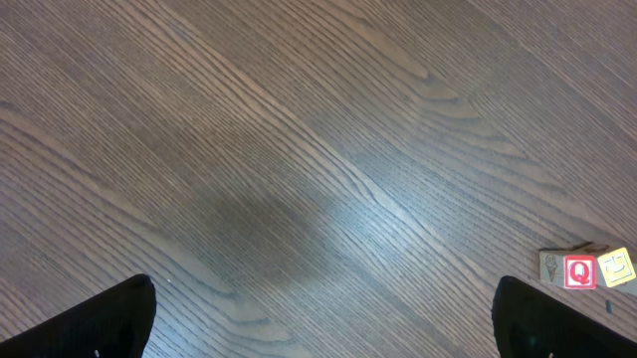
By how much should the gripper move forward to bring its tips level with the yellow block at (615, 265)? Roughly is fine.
Ignoring sideways offset, the yellow block at (615, 265) is ahead of the fingertips along the gripper's axis by 16 cm.

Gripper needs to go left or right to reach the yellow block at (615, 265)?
Relative to the gripper, the yellow block at (615, 265) is on the right.

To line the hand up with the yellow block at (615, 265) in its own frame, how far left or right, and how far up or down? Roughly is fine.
To center the yellow block at (615, 265) on the tool axis, the gripper moves 27 cm to the right and 13 cm down.

